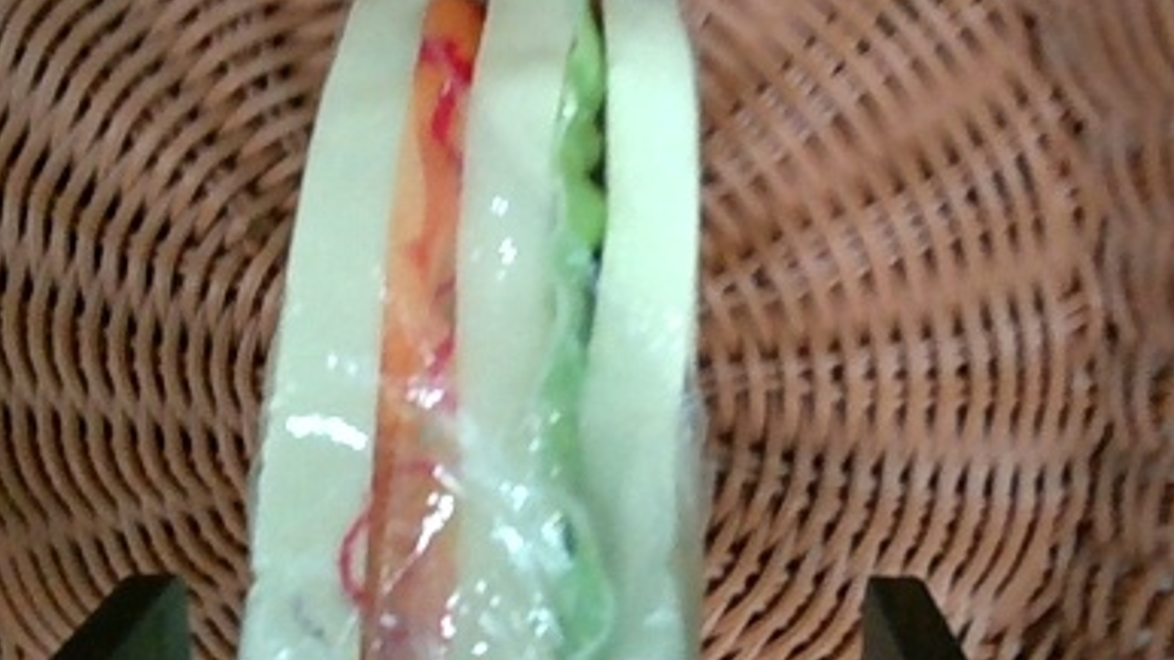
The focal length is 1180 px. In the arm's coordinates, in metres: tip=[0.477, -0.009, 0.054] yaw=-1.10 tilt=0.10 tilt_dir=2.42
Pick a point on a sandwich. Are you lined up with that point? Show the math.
Sandwich: pixel (482, 479)
Going straight down, the gripper lands at: (535, 600)
Offset right in the image ≈ -0.002 m
Offset up in the image ≈ 0.026 m
Image right, in the arm's axes = (cos(yaw), sin(yaw)) = (cos(-1.10), sin(-1.10)) = (0.454, -0.891)
Image up, in the arm's axes = (-sin(yaw), cos(yaw)) = (0.891, 0.454)
Move = offset right × image right + offset up × image up = -0.002 × (0.454, -0.891) + 0.026 × (0.891, 0.454) = (0.022, 0.014) m
Goal = tip + move = (0.477, -0.009) + (0.022, 0.014) = (0.499, 0.005) m
Length of the move = √(0.022² + 0.014²) = 0.026 m
Lined up (within 0.02 m)? 0.026 ≥ 0.02, so no
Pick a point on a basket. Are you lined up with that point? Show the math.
Basket: pixel (1069, 238)
Going straight down, the gripper lands at: (535, 600)
Offset right in the image ≈ 0.079 m
Offset up in the image ≈ 0.044 m
Image right, in the arm's axes = (cos(yaw), sin(yaw)) = (cos(-1.10), sin(-1.10)) = (0.454, -0.891)
Image up, in the arm's axes = (-sin(yaw), cos(yaw)) = (0.891, 0.454)
Move = offset right × image right + offset up × image up = 0.079 × (0.454, -0.891) + 0.044 × (0.891, 0.454) = (0.075, -0.050) m
Goal = tip + move = (0.477, -0.009) + (0.075, -0.050) = (0.552, -0.059) m
Length of the move = √(0.075² + (-0.050)²) = 0.090 m
Lined up (within 0.02 m)? 0.090 ≥ 0.02, so no
